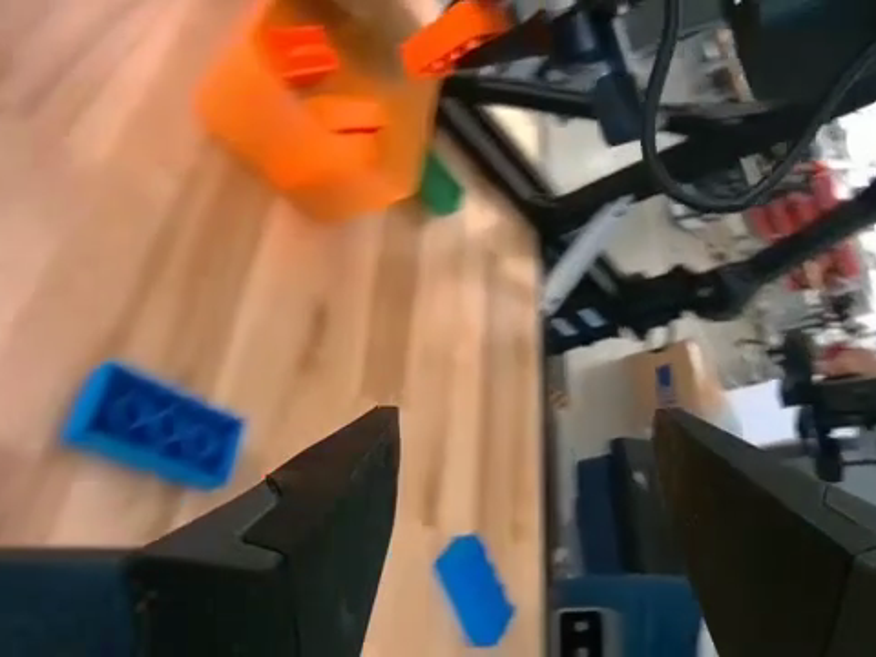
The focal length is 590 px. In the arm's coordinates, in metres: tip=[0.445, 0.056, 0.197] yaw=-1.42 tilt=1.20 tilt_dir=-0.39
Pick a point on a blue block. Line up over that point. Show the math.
Blue block: pixel (466, 572)
Going straight down, the gripper lands at: (58, 573)
Gap right in the picture ≈ 0.246 m
Gap up in the picture ≈ 0.039 m
Picture right, in the arm's axes = (cos(yaw), sin(yaw)) = (cos(-1.42), sin(-1.42)) = (0.150, -0.989)
Picture up, in the arm's axes = (-sin(yaw), cos(yaw)) = (0.989, 0.150)
Move = gap right × picture right + gap up × picture up = 0.246 × (0.150, -0.989) + 0.039 × (0.989, 0.150) = (0.075, -0.237) m
New position = tip + move = (0.445, 0.056) + (0.075, -0.237) = (0.520, -0.181) m
Length of the move = √(0.075² + (-0.237)²) = 0.249 m
Lined up to begin with (within 0.02 m)? 0.249 ≥ 0.02, so no
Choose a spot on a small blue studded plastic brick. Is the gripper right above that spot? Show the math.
Small blue studded plastic brick: pixel (141, 422)
Going straight down, the gripper lands at: (58, 573)
Gap right in the picture ≈ 0.002 m
Gap up in the picture ≈ 0.056 m
Picture right, in the arm's axes = (cos(yaw), sin(yaw)) = (cos(-1.42), sin(-1.42)) = (0.150, -0.989)
Picture up, in the arm's axes = (-sin(yaw), cos(yaw)) = (0.989, 0.150)
Move = gap right × picture right + gap up × picture up = 0.002 × (0.150, -0.989) + 0.056 × (0.989, 0.150) = (0.056, 0.006) m
New position = tip + move = (0.445, 0.056) + (0.056, 0.006) = (0.501, 0.062) m
Length of the move = √(0.056² + 0.006²) = 0.056 m
Lined up (within 0.02 m)? 0.056 ≥ 0.02, so no
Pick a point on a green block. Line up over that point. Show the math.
Green block: pixel (440, 190)
Going straight down, the gripper lands at: (58, 573)
Gap right in the picture ≈ 0.171 m
Gap up in the picture ≈ 0.329 m
Picture right, in the arm's axes = (cos(yaw), sin(yaw)) = (cos(-1.42), sin(-1.42)) = (0.150, -0.989)
Picture up, in the arm's axes = (-sin(yaw), cos(yaw)) = (0.989, 0.150)
Move = gap right × picture right + gap up × picture up = 0.171 × (0.150, -0.989) + 0.329 × (0.989, 0.150) = (0.351, -0.120) m
New position = tip + move = (0.445, 0.056) + (0.351, -0.120) = (0.796, -0.064) m
Length of the move = √(0.351² + (-0.120)²) = 0.371 m
Lined up to begin with (within 0.02 m)? 0.371 ≥ 0.02, so no
